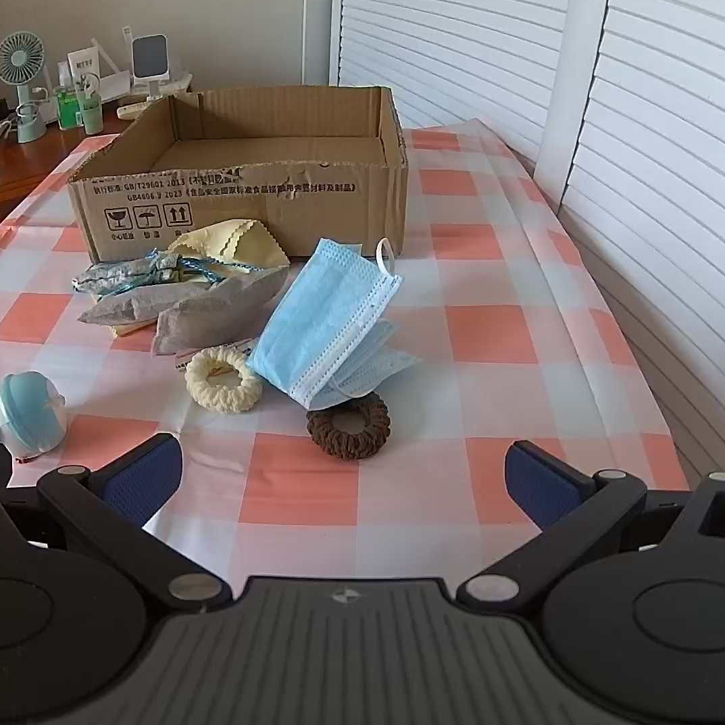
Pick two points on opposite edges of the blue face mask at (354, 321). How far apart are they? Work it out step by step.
Real span ~ 8.6 cm
Endpoints: (300, 403), (389, 269)
Apparent span = sqrt((389 - 300)**2 + (403 - 269)**2) = 161 px
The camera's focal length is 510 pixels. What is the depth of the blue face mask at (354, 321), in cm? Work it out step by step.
Depth = focal length * real span / apparent span = 510 * 8.6 / 161 = 27.2 cm
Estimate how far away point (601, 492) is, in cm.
8.0
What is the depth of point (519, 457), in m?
0.124
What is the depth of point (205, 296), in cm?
27.4
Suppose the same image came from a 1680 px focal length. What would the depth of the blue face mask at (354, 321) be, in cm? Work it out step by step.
Depth = focal length * real span / apparent span = 1680 * 8.6 / 161 = 89.7 cm
